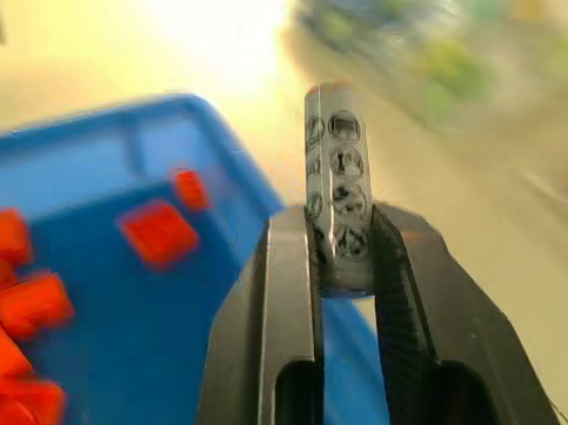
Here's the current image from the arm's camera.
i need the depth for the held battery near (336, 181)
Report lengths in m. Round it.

I'd estimate 0.10 meters.

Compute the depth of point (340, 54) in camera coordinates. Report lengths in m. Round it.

0.41 meters from the camera.

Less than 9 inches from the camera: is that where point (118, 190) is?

No

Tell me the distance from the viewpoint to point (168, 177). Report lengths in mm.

It's roughly 286 millimeters from the lens.

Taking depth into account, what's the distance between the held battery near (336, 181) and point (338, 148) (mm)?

Roughly 9 millimeters.

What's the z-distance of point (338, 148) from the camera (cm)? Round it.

About 10 centimeters from the camera.

